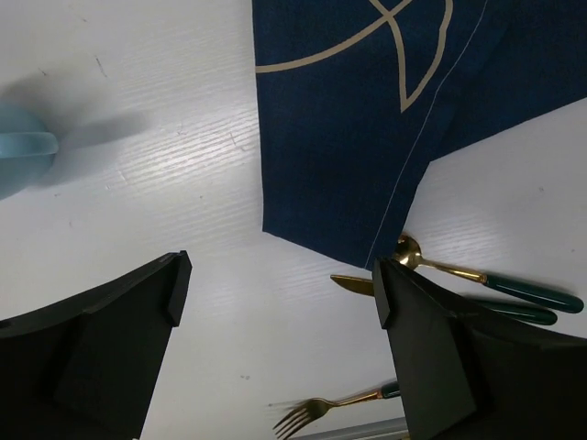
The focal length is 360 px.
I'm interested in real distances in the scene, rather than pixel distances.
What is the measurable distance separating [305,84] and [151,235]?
178 mm

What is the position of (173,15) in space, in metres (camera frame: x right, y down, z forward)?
(-0.087, -0.151, 0.258)

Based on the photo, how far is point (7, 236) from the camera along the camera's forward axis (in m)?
0.315

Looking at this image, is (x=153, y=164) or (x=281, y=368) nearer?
(x=153, y=164)

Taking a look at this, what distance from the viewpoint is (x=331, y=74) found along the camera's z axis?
0.264 meters

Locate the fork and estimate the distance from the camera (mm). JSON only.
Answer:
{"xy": [316, 405], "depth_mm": 352}

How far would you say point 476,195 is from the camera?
0.939 feet

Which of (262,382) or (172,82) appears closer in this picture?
(172,82)

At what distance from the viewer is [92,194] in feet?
0.986

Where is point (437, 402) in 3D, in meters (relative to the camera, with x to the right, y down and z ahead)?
(0.036, 0.045, 0.089)

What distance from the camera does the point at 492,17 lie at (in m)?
0.248

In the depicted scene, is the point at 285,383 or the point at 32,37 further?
the point at 285,383

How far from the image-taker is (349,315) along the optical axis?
1.059ft

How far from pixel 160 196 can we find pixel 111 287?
0.205 metres

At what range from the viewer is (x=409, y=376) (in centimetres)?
11.1

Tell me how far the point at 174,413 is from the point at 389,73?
0.372 metres

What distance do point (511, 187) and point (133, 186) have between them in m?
0.305

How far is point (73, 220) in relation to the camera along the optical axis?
30.8 cm
